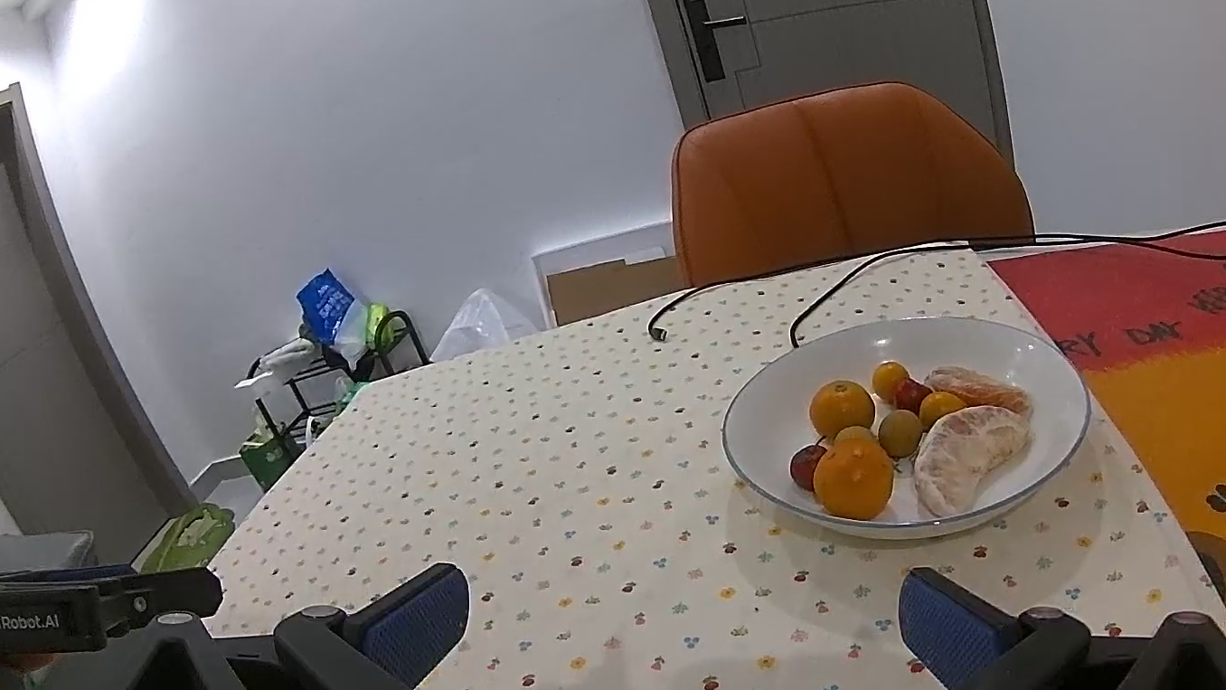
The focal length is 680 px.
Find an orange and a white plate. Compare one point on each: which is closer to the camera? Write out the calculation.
Orange: pixel (853, 475), depth ≈ 30.8 cm
White plate: pixel (768, 421), depth ≈ 39.0 cm
Depths: 30.8 < 39.0
Closer to the camera: orange
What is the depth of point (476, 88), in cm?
162.3
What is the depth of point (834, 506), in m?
0.31
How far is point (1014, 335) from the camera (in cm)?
37.1
